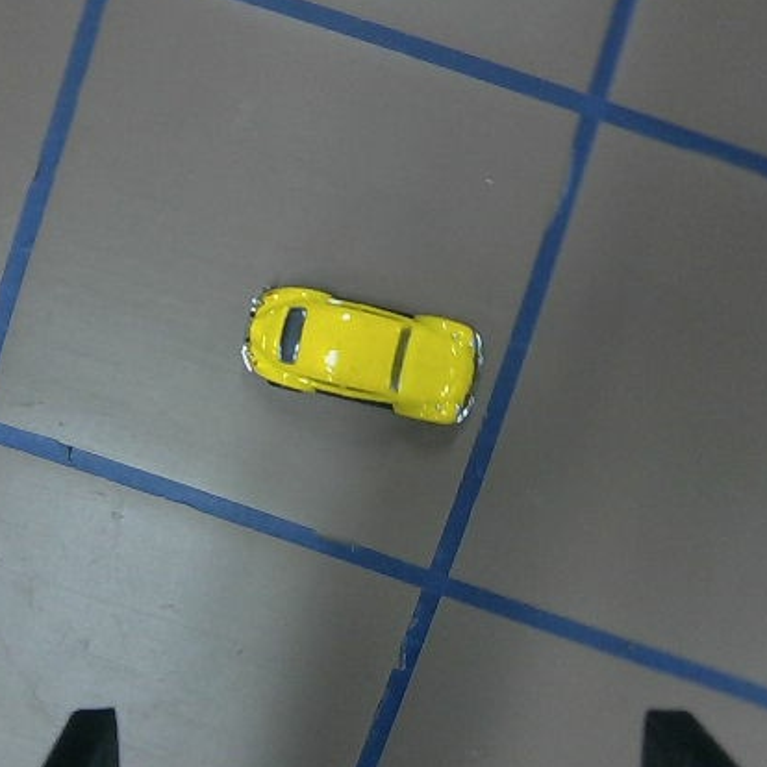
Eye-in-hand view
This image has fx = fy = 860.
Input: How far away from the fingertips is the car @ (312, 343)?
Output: 24.2 centimeters.
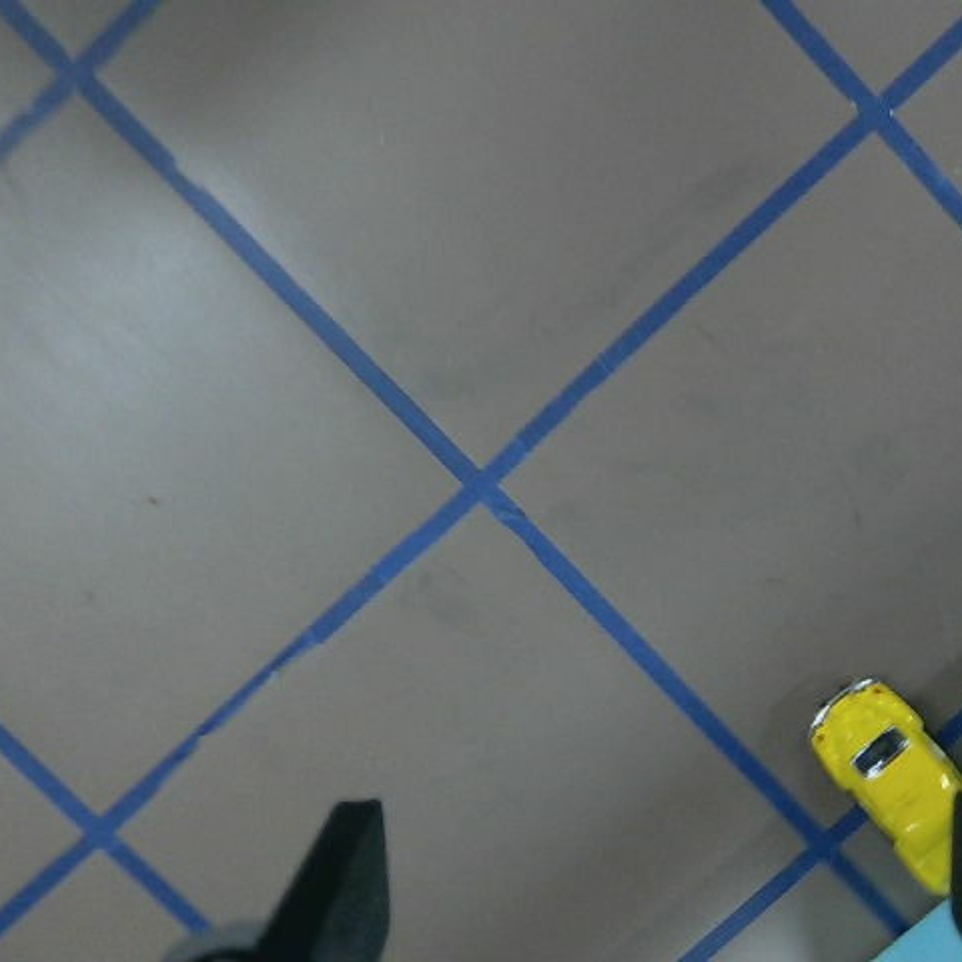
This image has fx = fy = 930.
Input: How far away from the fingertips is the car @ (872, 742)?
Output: 27.9 centimeters.
